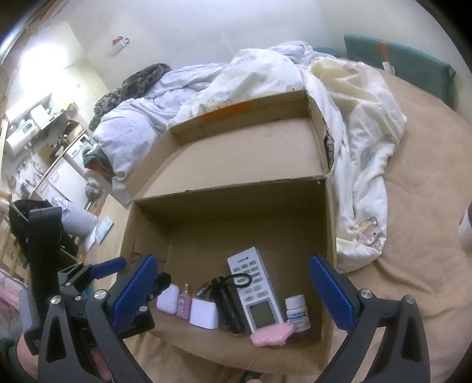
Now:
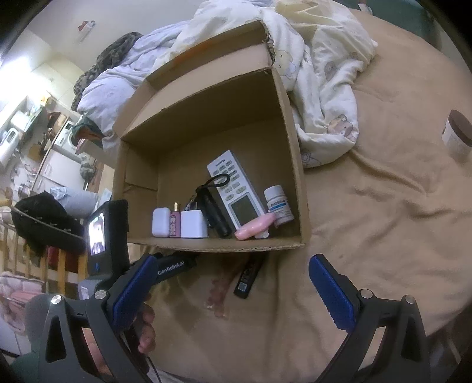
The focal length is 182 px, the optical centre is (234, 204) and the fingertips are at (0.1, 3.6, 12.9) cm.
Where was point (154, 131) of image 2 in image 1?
[172, 205]
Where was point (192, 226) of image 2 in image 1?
[203, 316]
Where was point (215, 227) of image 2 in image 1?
[228, 324]
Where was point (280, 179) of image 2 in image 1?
[303, 286]
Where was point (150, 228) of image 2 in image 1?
[154, 301]
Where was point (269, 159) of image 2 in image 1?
[295, 263]
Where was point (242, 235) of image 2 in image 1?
[258, 343]
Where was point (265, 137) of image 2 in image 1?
[293, 237]
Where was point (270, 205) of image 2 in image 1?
[290, 315]
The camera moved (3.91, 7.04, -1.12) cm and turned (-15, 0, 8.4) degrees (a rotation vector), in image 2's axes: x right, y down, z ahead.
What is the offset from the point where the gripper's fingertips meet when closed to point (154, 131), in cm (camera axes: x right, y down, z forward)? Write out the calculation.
Same point in image 1: (172, 205)
Lens distortion: too large to triangulate
Depth by eye: about 26.7 cm
Right of the camera: about -13.6 cm
Down from the camera: about -12.3 cm
Offset = (right, down, depth) - fingertips = (-13.6, -12.3, 26.7) - (0.1, 3.6, 12.9) = (-13.7, -15.9, 13.8) cm
Is that point where the fingertips would close? no
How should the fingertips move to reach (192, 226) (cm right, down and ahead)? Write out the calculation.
Same point in image 1: (203, 316)
Lens distortion: too large to triangulate
Depth by eye: about 26.9 cm
Right of the camera: about -6.4 cm
Down from the camera: about 3.3 cm
Offset = (right, down, depth) - fingertips = (-6.4, 3.3, 26.9) - (0.1, 3.6, 12.9) = (-6.5, -0.3, 14.0) cm
Is that point where the fingertips would close? no
